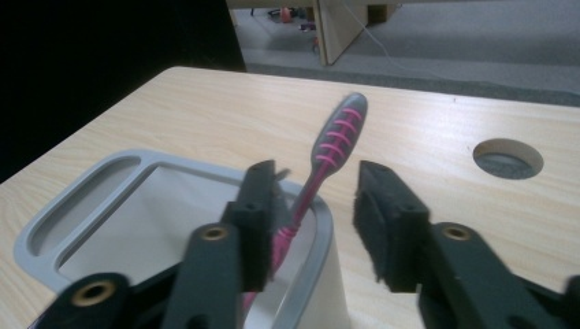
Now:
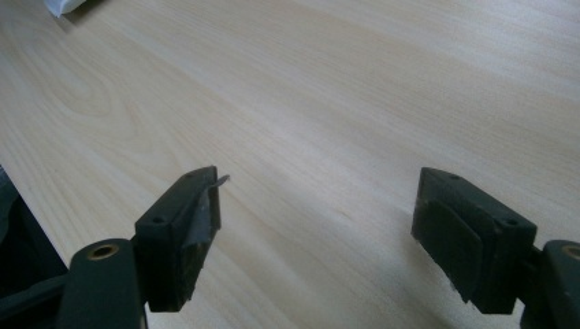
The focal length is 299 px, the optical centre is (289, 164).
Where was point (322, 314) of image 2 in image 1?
out of view
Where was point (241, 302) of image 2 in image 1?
out of view
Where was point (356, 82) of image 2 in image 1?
out of view
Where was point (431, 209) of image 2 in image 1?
on the gripper
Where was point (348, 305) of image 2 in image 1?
out of view
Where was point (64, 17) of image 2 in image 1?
out of view
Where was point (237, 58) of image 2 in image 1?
out of view
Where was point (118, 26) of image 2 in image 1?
out of view
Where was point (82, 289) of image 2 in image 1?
on the gripper
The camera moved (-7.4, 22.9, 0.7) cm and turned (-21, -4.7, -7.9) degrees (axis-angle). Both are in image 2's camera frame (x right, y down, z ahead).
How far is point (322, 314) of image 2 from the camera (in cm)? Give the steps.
Same point in image 1: out of view, so can't triangulate
Depth by eye ≈ 11.1 cm
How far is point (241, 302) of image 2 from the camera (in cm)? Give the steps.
Same point in image 1: out of view, so can't triangulate
Depth by eye ≈ 11.9 cm
